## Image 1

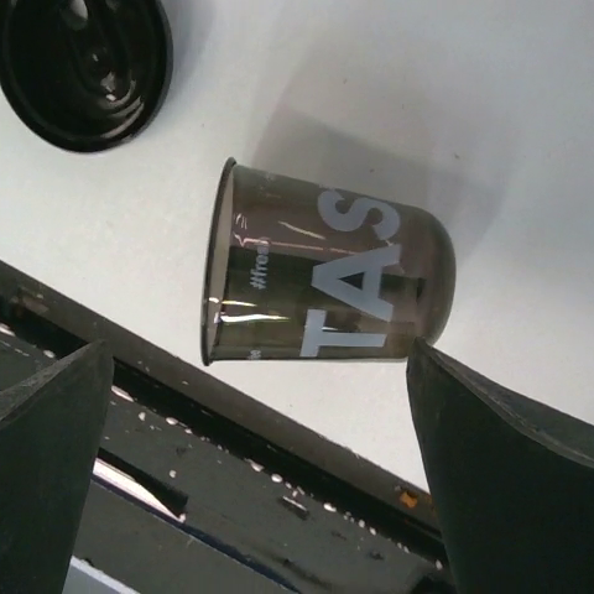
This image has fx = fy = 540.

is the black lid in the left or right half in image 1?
left

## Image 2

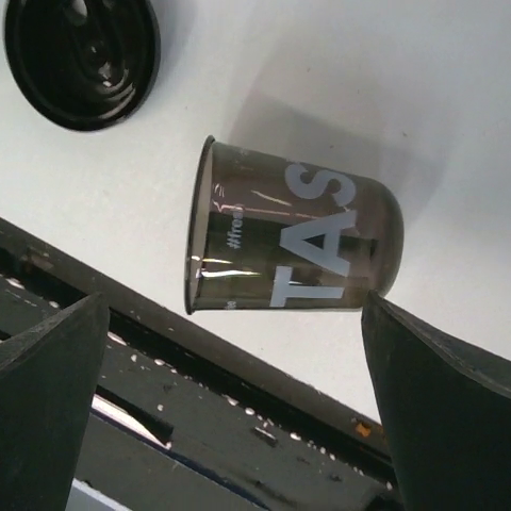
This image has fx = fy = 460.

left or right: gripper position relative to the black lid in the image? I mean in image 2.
right

